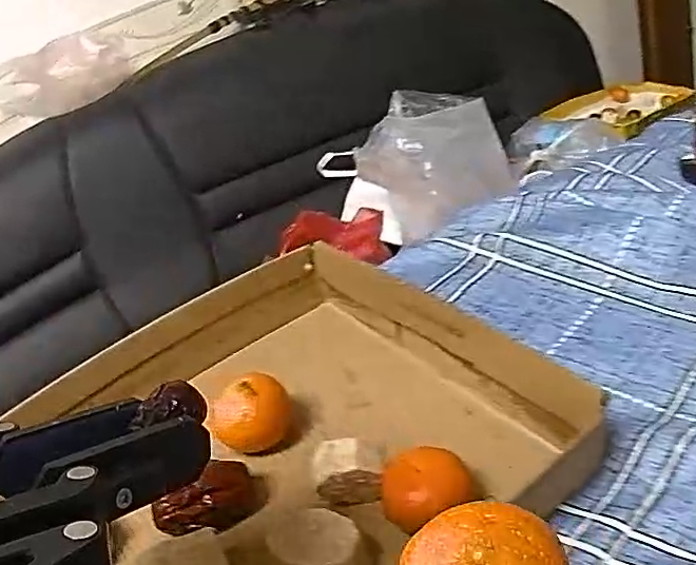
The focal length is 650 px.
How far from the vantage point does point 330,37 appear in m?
1.155

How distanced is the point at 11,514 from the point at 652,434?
0.765ft

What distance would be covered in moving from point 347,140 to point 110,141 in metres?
0.411

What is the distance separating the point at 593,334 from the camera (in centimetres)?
31.1

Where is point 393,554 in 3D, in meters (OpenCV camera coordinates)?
(0.015, 0.098, 0.219)

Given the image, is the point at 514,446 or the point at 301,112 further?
the point at 301,112

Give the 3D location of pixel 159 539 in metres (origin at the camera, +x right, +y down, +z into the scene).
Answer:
(-0.082, 0.102, 0.248)

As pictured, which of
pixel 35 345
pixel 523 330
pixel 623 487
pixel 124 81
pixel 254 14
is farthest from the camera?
pixel 254 14

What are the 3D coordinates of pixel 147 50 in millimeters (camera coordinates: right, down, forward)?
(-410, -472, 1196)

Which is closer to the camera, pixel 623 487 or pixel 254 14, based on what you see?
pixel 623 487

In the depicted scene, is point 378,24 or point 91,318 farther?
point 378,24

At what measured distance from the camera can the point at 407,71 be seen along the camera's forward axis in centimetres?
117.2

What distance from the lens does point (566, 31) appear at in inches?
50.16

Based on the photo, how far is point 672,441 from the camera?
0.232 m

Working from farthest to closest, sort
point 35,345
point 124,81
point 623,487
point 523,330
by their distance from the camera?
1. point 124,81
2. point 35,345
3. point 523,330
4. point 623,487

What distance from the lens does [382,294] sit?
328 mm

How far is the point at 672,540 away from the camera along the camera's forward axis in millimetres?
197

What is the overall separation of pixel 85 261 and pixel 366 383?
0.843 metres

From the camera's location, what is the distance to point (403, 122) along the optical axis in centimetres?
80.6

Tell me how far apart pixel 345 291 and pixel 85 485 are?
0.237m

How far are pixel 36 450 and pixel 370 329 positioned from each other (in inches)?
8.49

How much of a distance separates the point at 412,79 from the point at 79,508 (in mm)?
1147

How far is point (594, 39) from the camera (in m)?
1.508
